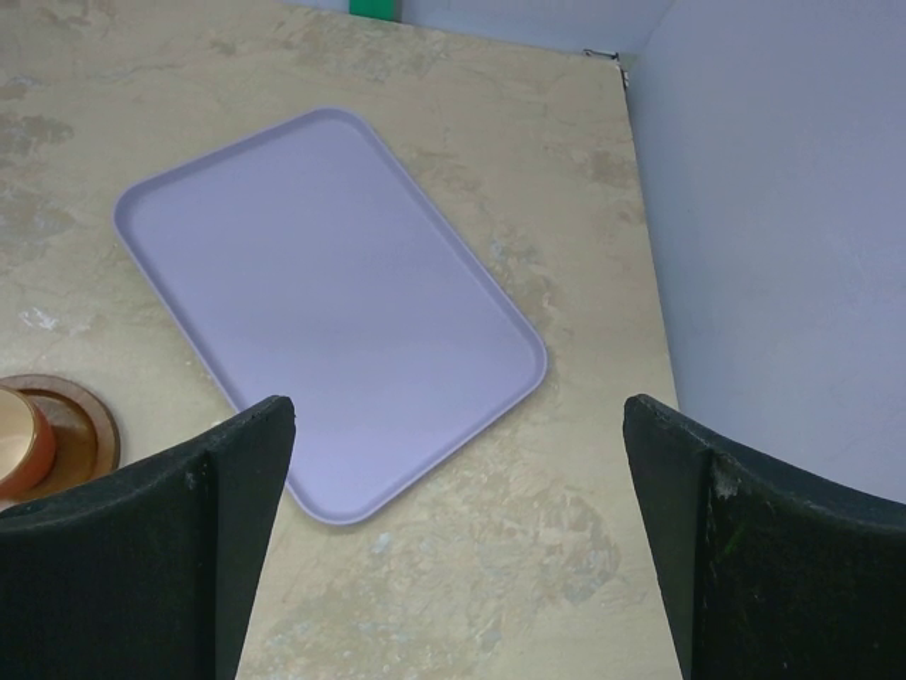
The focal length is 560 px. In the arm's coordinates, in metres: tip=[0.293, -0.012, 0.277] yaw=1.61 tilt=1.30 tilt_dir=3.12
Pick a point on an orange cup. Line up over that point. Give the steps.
Orange cup: pixel (14, 442)
Going straight down, the gripper lands at: (383, 515)
Offset right in the picture ≈ -0.208 m
Offset up in the picture ≈ 0.027 m
Picture right, in the arm's axes = (cos(yaw), sin(yaw)) = (cos(1.61), sin(1.61)) = (-0.039, 0.999)
Picture up, in the arm's axes = (-sin(yaw), cos(yaw)) = (-0.999, -0.039)
Move = offset right * picture right + offset up * picture up = -0.208 * (-0.039, 0.999) + 0.027 * (-0.999, -0.039) = (-0.019, -0.209) m
New position = tip + move = (0.293, -0.012) + (-0.019, -0.209) = (0.274, -0.221) m
Length of the move = sqrt((-0.019)^2 + (-0.209)^2) = 0.210 m
Lined up to begin with (within 0.02 m)? 0.210 >= 0.02, so no
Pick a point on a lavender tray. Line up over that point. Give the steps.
Lavender tray: pixel (326, 298)
Going straight down, the gripper lands at: (383, 515)
Offset right in the picture ≈ -0.053 m
Offset up in the picture ≈ 0.161 m
Picture right, in the arm's axes = (cos(yaw), sin(yaw)) = (cos(1.61), sin(1.61)) = (-0.039, 0.999)
Picture up, in the arm's axes = (-sin(yaw), cos(yaw)) = (-0.999, -0.039)
Move = offset right * picture right + offset up * picture up = -0.053 * (-0.039, 0.999) + 0.161 * (-0.999, -0.039) = (-0.159, -0.059) m
New position = tip + move = (0.293, -0.012) + (-0.159, -0.059) = (0.134, -0.071) m
Length of the move = sqrt((-0.159)^2 + (-0.059)^2) = 0.170 m
Lined up to begin with (within 0.02 m)? 0.170 >= 0.02, so no
